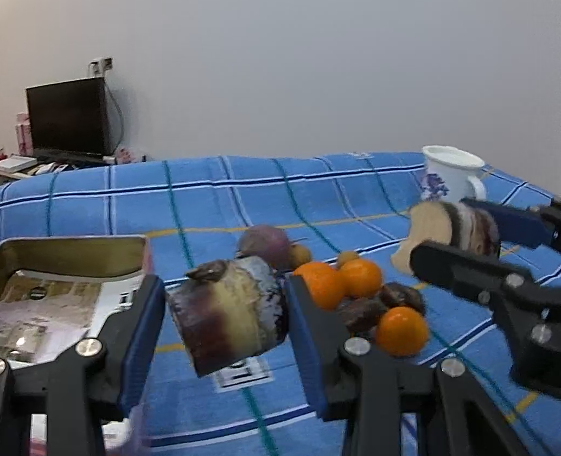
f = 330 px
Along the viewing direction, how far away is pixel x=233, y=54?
132 cm
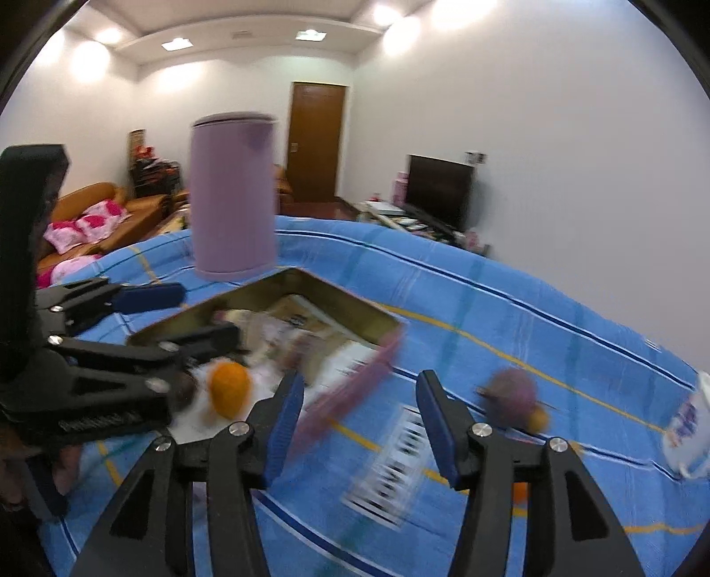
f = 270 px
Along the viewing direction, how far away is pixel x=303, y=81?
306 cm
